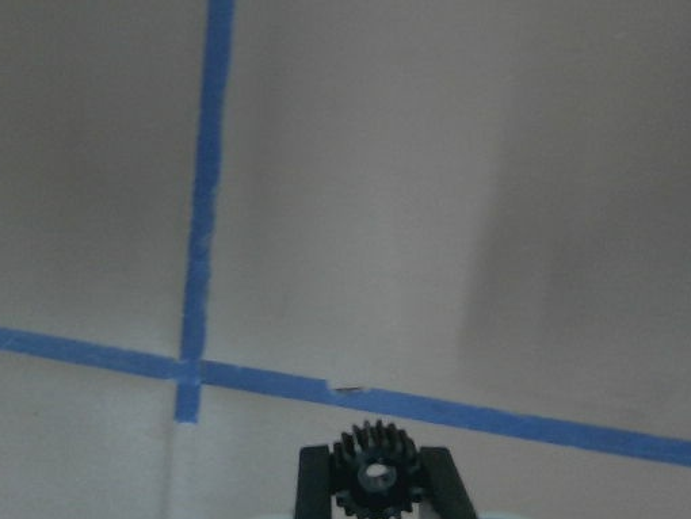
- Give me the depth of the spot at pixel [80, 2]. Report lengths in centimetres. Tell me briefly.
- It's 23.2 cm away.
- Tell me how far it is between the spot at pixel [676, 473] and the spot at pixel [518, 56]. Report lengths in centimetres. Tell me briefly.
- roughly 16.2 cm
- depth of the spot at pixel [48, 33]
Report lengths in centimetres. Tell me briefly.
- The depth is 23.5 cm.
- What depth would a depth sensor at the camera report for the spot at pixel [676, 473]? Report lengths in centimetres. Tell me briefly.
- Looks like 23.4 cm.
